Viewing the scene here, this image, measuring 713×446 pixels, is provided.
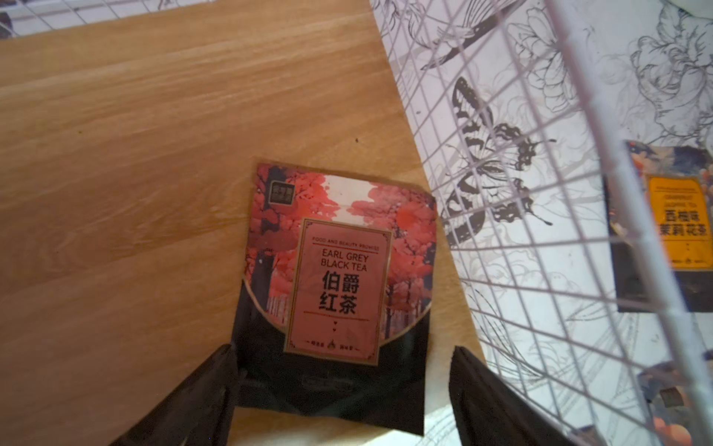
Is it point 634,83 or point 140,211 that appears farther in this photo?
point 634,83

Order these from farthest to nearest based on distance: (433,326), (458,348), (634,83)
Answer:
(634,83)
(433,326)
(458,348)

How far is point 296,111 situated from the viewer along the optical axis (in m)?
0.115

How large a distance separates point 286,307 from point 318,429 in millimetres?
47

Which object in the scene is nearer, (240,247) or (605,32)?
(240,247)

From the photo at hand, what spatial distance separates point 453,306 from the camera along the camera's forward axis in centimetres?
11.4

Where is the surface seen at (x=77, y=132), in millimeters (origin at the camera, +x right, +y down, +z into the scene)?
(-111, -33, 103)

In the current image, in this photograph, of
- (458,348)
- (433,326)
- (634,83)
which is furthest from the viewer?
(634,83)

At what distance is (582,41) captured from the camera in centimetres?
14.3

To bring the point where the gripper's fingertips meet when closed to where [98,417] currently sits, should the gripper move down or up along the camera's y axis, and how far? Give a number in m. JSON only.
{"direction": "down", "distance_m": 0.017}

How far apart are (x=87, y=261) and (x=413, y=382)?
0.135 metres

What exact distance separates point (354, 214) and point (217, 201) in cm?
5.8

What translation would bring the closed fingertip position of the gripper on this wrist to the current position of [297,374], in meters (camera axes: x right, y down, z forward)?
(-0.018, 0.006, 0.001)

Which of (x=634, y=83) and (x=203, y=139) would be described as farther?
(x=634, y=83)

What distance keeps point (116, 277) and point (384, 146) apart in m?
0.121

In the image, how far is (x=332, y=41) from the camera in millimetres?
122

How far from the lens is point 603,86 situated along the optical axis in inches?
5.57

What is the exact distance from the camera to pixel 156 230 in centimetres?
10.1

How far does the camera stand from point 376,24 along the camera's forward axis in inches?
4.97

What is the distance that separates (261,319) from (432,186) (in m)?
0.092

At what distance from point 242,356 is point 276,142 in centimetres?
8.3

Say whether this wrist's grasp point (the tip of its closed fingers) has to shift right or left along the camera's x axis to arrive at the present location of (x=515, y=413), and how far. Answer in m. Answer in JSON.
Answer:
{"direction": "right", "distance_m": 0.042}

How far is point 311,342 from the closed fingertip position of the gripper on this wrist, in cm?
1.4

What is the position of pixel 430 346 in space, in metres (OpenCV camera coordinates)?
(0.038, 0.053, 0.110)

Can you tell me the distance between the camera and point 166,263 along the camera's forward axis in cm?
10.0

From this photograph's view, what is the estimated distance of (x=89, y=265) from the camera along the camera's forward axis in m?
0.096

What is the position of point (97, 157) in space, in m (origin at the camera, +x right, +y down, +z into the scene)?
(-0.102, -0.023, 0.102)
